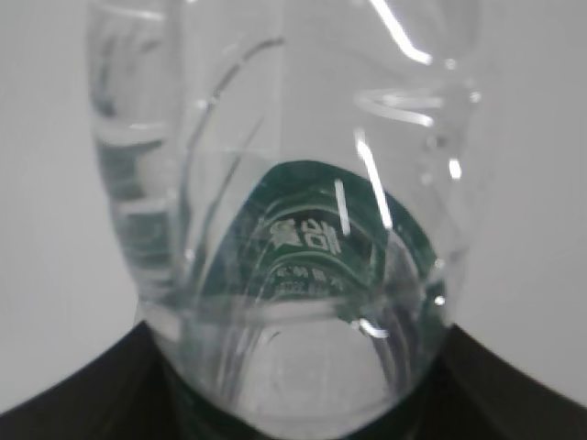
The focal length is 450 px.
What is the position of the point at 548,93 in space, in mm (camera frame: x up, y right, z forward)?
(67, 155, 279)

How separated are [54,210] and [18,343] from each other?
0.305ft

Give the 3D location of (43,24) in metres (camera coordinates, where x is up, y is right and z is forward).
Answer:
(0.117, -0.164, 0.295)

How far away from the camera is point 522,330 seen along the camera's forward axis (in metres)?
0.278

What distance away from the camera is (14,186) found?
285mm

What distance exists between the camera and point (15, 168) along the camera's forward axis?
285mm

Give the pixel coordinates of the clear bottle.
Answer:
[285,230]

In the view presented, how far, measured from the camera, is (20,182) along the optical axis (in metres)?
0.290

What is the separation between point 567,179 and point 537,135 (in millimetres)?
33

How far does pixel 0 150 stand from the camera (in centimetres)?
27.2

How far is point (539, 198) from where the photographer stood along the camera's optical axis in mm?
277

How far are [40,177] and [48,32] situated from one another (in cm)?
9.6

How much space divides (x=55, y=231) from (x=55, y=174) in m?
0.040

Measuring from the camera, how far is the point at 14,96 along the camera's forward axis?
0.911 feet

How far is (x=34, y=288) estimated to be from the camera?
0.314 m
